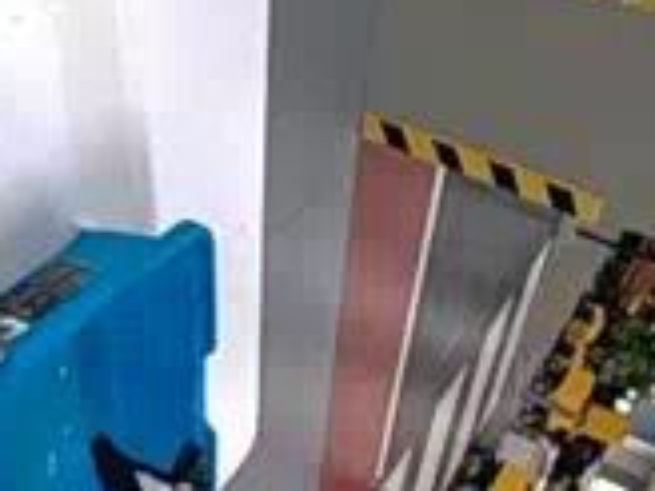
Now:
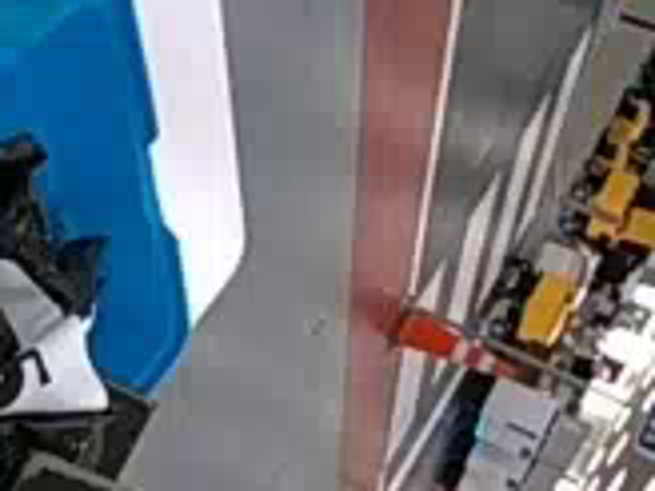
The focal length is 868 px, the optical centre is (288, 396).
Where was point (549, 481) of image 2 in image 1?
out of view
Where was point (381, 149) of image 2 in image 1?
[357, 339]
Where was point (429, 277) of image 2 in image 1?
[396, 461]
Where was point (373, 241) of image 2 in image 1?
[345, 424]
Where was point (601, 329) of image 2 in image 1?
out of view
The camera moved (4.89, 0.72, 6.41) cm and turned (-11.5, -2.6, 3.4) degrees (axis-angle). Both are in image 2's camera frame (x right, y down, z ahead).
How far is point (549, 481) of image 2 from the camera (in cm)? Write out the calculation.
In image 1: out of view, so can't triangulate
Estimated depth ≈ 923.9 cm
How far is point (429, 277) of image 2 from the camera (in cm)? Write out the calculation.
In image 1: (396, 461)
Lens distortion: small
Corrected for the turn = (396, 461) rotated by (11.5, 2.6, -3.4) degrees = (436, 278)
Parallax in x = 436 − 429 = 7 px, too small to triangulate
Estimated depth ≈ 550.7 cm
